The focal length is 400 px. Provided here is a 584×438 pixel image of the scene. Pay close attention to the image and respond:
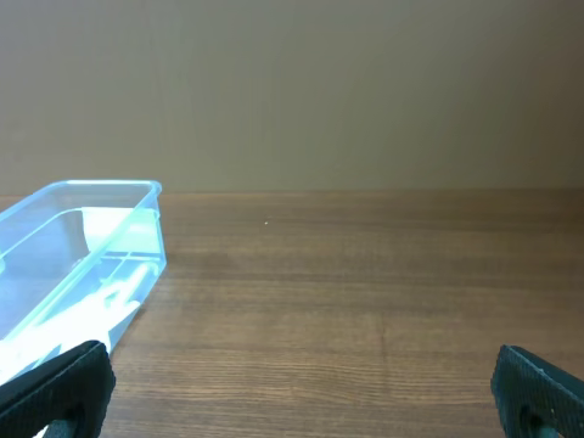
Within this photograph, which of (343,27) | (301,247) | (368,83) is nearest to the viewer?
(301,247)

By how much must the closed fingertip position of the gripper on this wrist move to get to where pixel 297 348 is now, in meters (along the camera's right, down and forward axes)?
(0.003, 0.076, 0.243)

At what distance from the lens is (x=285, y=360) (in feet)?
1.071

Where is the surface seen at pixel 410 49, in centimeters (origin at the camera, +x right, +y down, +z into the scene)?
(16.0, -22.8, 52.4)

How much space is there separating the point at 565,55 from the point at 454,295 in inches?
15.01

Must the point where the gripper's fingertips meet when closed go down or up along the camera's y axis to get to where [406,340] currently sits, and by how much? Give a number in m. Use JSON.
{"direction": "down", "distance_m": 0.071}

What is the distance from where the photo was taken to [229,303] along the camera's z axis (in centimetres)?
39.4

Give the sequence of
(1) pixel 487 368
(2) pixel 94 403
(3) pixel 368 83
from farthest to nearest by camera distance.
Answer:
(3) pixel 368 83
(1) pixel 487 368
(2) pixel 94 403

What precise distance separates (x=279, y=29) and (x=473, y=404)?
47.7 centimetres

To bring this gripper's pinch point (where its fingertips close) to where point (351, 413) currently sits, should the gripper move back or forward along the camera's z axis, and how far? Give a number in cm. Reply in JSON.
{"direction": "forward", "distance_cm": 18.6}

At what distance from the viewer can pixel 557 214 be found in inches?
20.83

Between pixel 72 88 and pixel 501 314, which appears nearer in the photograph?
pixel 501 314

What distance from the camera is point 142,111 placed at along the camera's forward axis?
58.7cm

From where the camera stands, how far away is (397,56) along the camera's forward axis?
52.9 centimetres

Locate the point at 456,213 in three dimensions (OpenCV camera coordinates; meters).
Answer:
(0.230, -0.008, 0.542)

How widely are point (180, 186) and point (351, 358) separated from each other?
1.395 feet

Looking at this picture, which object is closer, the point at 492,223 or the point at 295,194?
the point at 492,223

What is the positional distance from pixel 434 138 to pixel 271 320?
1.249ft

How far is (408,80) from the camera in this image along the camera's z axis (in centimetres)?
54.5

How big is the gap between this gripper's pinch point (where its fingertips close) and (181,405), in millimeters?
237

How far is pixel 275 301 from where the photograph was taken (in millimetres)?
393

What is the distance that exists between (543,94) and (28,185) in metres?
0.807

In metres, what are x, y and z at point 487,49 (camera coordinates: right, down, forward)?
(0.262, -0.227, 0.518)

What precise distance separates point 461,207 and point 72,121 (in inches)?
23.30

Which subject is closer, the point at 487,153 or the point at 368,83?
the point at 368,83

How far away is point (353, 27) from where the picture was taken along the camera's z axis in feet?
1.686

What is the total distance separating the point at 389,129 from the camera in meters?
0.579
